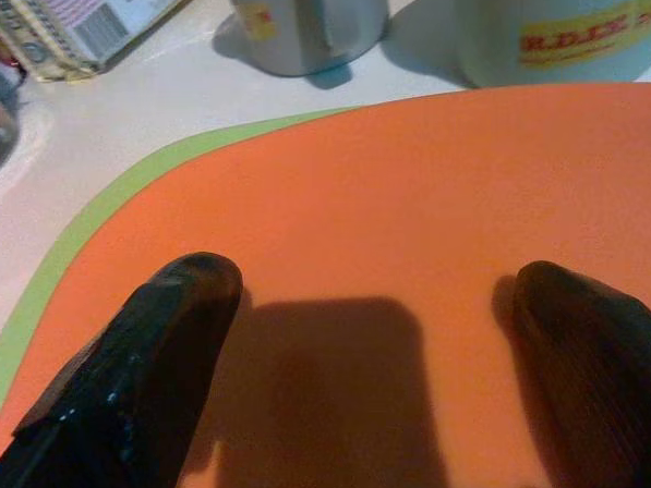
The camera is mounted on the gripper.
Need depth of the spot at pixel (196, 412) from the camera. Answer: 8.1 cm
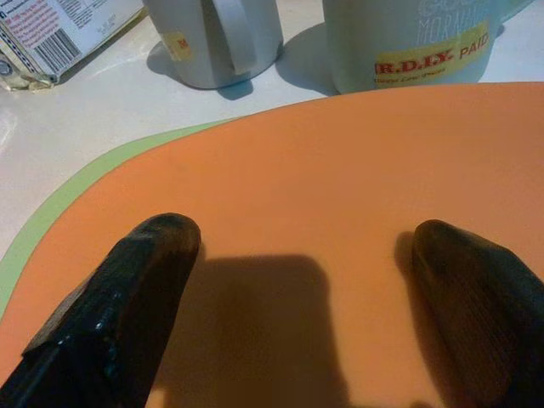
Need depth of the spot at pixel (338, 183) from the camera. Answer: 12.1 cm
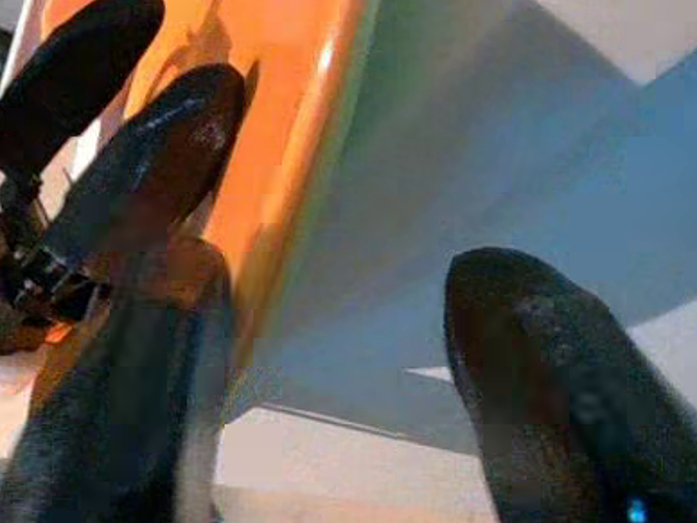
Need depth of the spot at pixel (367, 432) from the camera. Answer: 35.9 cm
